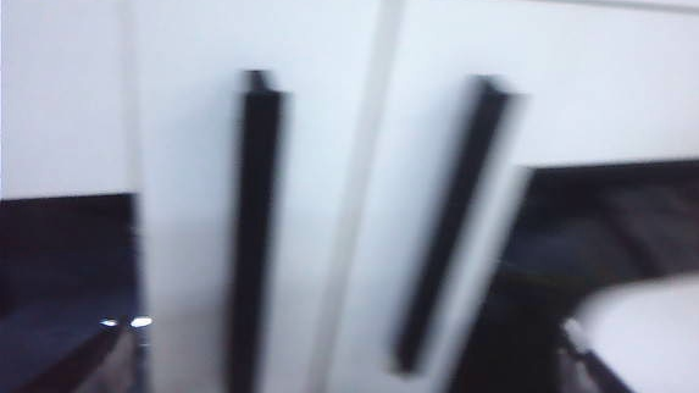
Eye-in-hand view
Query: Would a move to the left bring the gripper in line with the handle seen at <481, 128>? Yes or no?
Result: no
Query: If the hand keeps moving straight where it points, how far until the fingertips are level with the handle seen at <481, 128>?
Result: roughly 9.9 cm
